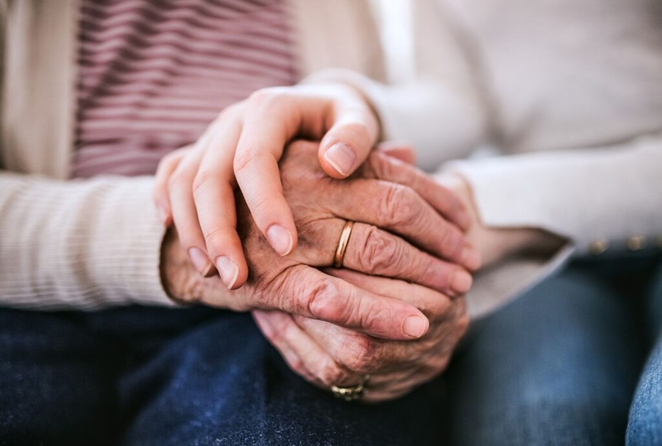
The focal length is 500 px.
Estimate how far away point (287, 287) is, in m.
0.204
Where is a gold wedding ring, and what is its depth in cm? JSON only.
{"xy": [342, 244], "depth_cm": 21.3}
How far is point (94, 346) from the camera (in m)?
0.255
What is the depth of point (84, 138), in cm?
30.1
